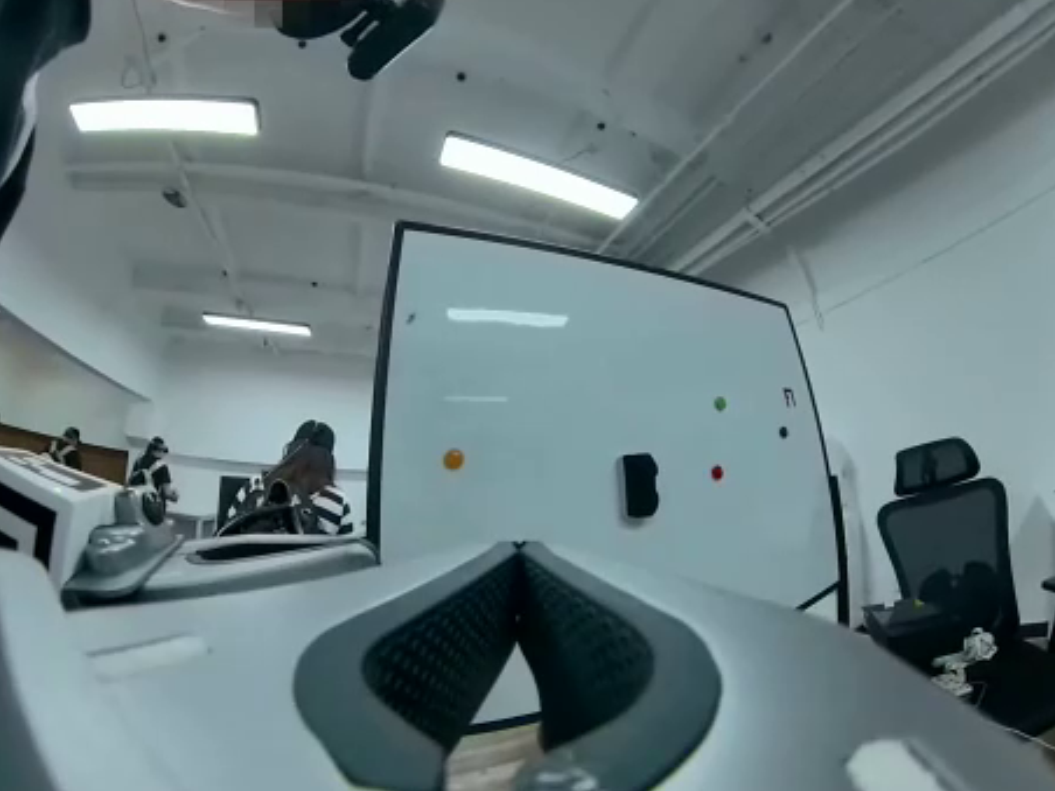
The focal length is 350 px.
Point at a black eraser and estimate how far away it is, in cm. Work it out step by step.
Position in the image: (638, 481)
Opposite edges: (638, 453), (638, 519)
Apparent size = 519 - 453 = 66 px
True size: about 12.1 cm
Depth = focal length * true size / apparent size = 350 * 12.1 / 66 = 64.2 cm
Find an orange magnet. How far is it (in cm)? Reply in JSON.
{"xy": [453, 463], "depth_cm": 55.9}
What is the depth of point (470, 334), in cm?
64.7
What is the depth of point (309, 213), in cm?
295.1
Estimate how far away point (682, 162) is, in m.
2.02
